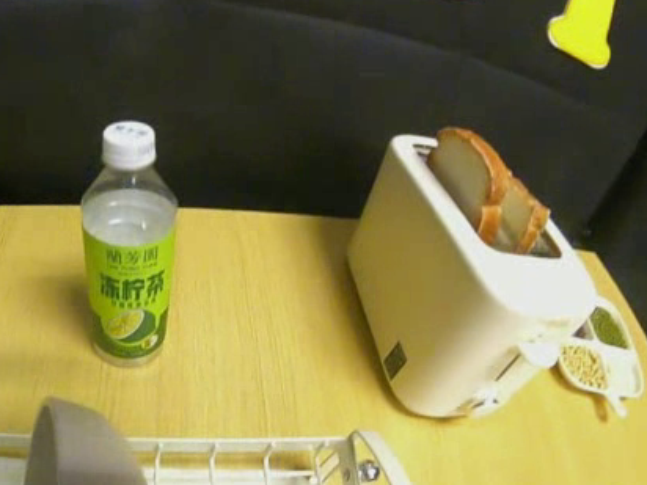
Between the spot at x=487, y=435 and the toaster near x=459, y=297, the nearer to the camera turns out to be the toaster near x=459, y=297.
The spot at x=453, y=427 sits seventeen inches from the camera.
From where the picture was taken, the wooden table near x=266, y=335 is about eighteen inches away.
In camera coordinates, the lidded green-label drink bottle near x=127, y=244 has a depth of eleven inches.
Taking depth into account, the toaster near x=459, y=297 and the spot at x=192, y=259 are eleven inches apart.
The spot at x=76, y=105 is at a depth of nineteen inches.
